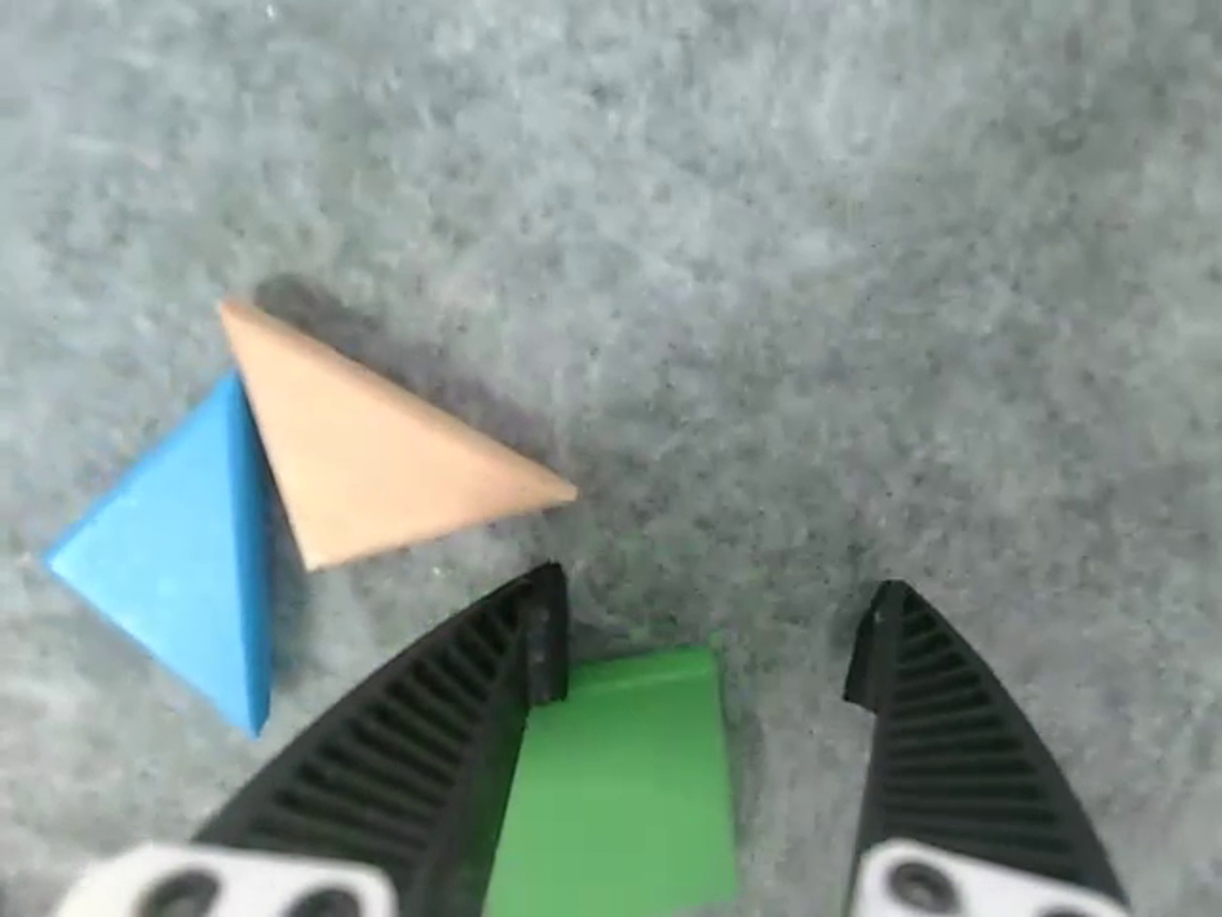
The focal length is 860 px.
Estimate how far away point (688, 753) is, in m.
0.121
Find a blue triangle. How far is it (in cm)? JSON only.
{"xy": [172, 556], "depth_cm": 10.7}
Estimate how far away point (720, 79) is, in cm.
10.7
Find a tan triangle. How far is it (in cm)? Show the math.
Location: (373, 453)
Opposite edges: (305, 567), (404, 391)
Size in the image = √((404 − 305)² + (567 − 391)²) = 202 px
Physical size ≈ 2.5 cm
Depth = focal length × physical size / size in the image = 860 × 2.5 / 202 = 10.6 cm
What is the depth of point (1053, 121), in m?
0.110
